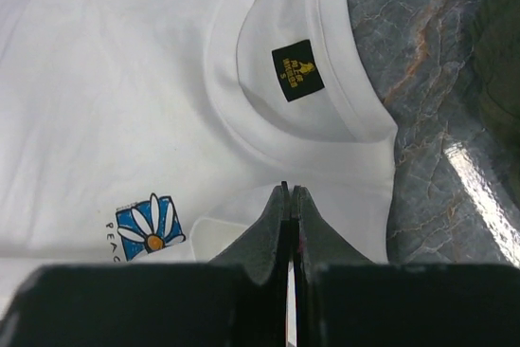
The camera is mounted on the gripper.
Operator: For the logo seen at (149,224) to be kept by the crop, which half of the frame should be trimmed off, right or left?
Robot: Right.
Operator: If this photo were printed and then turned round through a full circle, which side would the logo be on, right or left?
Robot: Left.
